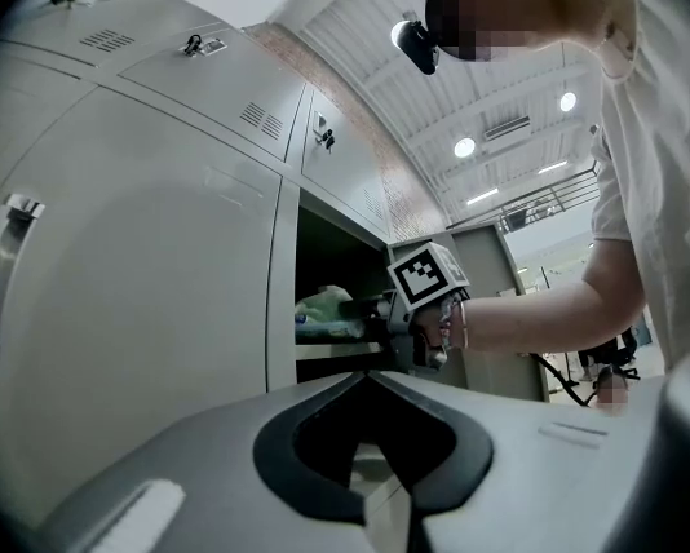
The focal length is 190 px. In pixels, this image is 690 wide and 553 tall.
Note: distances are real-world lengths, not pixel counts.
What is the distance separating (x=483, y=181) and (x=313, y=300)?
6.371 metres

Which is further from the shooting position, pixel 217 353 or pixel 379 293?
pixel 379 293

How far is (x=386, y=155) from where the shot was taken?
242.6 cm

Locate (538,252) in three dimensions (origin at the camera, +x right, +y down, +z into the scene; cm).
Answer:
(424.5, -56.8, 315.1)

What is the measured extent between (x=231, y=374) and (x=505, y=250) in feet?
1.593

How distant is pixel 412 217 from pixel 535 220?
3764 millimetres

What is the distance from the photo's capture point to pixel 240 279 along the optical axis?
165 mm

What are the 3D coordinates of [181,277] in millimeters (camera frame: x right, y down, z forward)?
(-124, 0, 127)

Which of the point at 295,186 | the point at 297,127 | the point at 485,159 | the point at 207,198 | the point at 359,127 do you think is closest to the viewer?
the point at 207,198

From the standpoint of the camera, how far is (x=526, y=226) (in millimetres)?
3401

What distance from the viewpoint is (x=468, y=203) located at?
4.956 m

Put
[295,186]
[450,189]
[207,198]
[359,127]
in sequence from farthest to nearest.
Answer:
[450,189] > [359,127] > [295,186] > [207,198]

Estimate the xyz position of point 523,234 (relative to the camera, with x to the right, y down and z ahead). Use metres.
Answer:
(4.070, -1.005, 3.401)

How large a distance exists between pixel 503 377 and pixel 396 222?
1.666 meters

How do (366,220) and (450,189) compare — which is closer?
(366,220)

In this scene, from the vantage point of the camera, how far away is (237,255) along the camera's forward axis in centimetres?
16.8

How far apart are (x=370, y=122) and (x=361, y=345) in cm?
326.9

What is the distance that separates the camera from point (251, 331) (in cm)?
15.7

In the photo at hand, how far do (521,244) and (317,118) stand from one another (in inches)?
198.08

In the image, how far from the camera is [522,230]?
344.0 cm

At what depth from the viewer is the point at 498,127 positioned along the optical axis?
314.5 cm

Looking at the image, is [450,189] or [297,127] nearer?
[297,127]

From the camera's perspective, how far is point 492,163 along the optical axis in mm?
3924
